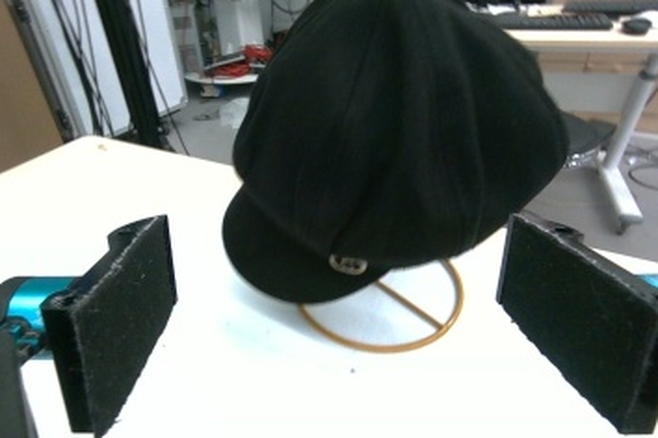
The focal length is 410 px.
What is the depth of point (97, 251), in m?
0.457
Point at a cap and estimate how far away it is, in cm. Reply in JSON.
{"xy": [396, 132], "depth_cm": 20.7}
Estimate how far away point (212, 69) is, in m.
2.934
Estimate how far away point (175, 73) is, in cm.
236.1
